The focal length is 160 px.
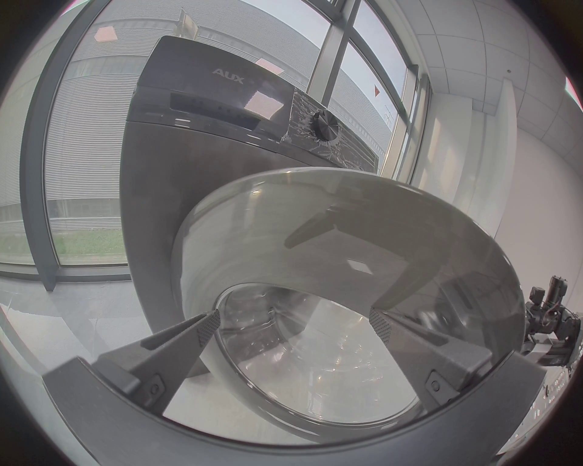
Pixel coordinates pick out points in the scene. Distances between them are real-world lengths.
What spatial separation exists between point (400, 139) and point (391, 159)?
0.30 m

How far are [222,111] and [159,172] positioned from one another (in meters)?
0.11

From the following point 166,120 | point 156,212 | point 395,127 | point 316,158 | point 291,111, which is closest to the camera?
point 166,120

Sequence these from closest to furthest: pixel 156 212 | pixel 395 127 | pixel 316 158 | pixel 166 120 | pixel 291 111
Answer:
1. pixel 166 120
2. pixel 156 212
3. pixel 291 111
4. pixel 316 158
5. pixel 395 127

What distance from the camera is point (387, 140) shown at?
5.170 feet

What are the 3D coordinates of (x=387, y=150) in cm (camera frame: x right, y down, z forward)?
(123.6, -104.8, 167.7)

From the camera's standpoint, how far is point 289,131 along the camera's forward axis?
0.22 meters

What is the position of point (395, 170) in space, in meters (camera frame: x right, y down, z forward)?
(1.443, -0.857, 1.834)

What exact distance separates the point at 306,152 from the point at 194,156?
0.19 meters

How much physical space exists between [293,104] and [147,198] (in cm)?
25.3

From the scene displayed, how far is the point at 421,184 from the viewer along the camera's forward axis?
1.87 meters

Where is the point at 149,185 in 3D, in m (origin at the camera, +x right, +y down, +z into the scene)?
(-0.177, -0.059, 0.152)

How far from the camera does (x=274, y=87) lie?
0.18 m

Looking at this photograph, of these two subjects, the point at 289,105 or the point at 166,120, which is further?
the point at 289,105

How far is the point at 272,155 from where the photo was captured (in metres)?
0.23

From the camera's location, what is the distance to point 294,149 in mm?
250

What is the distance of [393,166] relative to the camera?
5.937ft

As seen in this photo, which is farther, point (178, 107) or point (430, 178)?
point (430, 178)

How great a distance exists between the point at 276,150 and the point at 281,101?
0.08 meters

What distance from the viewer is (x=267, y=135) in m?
0.21

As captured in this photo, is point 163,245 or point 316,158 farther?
point 316,158

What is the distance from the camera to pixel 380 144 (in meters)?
1.47

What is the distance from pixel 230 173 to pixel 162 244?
0.14 metres
